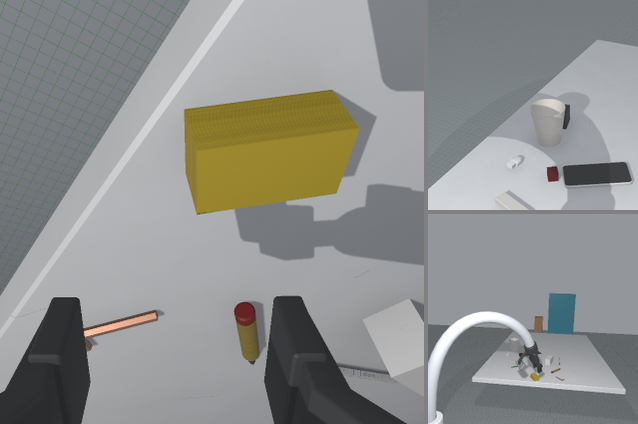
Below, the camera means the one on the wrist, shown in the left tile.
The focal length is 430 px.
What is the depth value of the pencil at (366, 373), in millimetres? 384 millimetres
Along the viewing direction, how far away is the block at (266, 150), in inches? 5.4 inches
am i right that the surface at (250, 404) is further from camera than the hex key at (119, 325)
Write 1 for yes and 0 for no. 1
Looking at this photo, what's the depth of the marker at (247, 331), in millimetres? 257 millimetres
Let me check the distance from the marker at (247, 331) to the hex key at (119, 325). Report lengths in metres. 0.076 metres
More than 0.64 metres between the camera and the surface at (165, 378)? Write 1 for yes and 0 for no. 0
